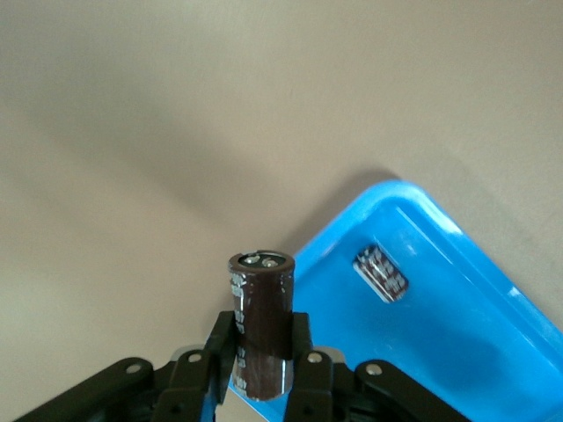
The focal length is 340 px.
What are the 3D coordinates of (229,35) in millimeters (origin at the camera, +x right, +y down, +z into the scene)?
(-47, -152, 288)

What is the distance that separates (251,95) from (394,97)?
0.403 ft

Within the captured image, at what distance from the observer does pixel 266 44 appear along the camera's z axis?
0.287 m

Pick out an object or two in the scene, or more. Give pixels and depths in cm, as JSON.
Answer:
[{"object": "capacitor", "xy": [261, 330], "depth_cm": 14.4}]

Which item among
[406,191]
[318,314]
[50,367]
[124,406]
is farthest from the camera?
[50,367]

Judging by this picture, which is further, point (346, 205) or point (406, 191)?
point (346, 205)

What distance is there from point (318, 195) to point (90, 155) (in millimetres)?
222

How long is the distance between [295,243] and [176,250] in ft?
0.394

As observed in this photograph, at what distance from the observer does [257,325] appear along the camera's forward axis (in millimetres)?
143

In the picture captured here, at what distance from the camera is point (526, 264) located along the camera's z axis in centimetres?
31.1

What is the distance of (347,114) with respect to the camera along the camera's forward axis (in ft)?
0.966

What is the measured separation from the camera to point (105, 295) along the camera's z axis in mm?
364

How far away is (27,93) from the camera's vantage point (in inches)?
12.51

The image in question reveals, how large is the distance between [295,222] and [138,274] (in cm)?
17.4

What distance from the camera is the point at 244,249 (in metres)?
0.335

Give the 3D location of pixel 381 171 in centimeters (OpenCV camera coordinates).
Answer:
(8.6, -3.8, 30.4)

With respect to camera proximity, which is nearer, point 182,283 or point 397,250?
point 397,250

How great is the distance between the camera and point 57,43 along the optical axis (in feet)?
0.996
